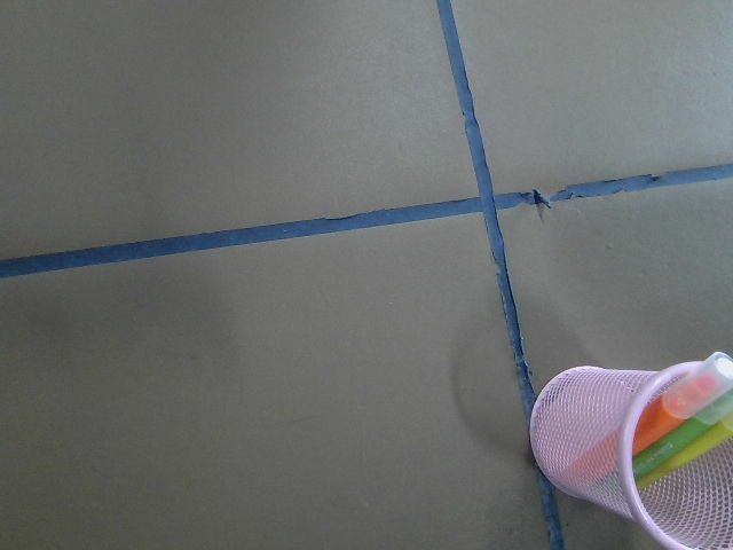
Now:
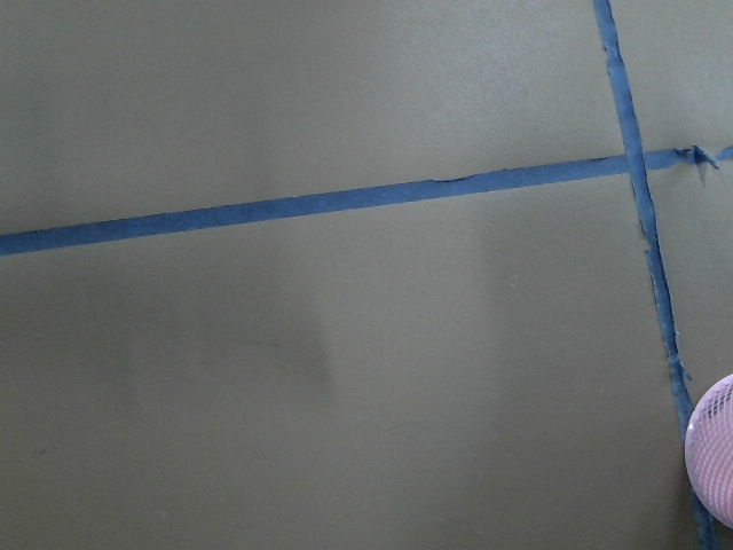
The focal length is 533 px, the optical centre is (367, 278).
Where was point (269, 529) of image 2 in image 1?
[187, 511]
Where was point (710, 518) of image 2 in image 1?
[551, 486]
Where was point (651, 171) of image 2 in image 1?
[500, 210]
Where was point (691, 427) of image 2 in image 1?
[534, 414]
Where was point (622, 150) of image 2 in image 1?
[477, 194]
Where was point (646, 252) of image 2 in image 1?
[497, 275]
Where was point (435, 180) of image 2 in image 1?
[327, 218]
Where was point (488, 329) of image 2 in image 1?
[370, 339]
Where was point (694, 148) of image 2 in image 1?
[534, 192]
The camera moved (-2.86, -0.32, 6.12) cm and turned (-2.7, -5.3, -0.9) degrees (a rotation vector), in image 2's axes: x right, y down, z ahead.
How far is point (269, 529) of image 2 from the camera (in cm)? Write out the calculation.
Match in image 1: (187, 511)
Lens distortion: small
With the camera's turn undone = (187, 511) rotated by (2.7, 5.3, 0.9) degrees = (240, 474)
Shift in y = 474 − 529 = -55 px
Pixels from centre = 474 − 278 = 196 px
Depth = (focal length × move down − pixels from centre × move ahead) ÷ shift = (533 × (-0.32) − 196 × 6.12) ÷ (-55) = (-170.56 − 1199.52) ÷ (-55) = -1370.08 ÷ (-55) = 24.9 cm
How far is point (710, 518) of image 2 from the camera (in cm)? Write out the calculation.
Match in image 1: (551, 486)
Lens distortion: small
With the camera's turn undone = (551, 486) rotated by (2.7, 5.3, 0.9) degrees = (601, 468)
Shift in x = 601 − 710 = -109 px
Pixels from centre = 601 − 367 = 234 px
Depth = (focal length × move right − pixels from centre × move ahead) ÷ shift = (533 × (-2.86) − 234 × 6.12) ÷ (-109) = (-1524.38 − 1432.08) ÷ (-109) = -2956.46 ÷ (-109) = 27.1 cm
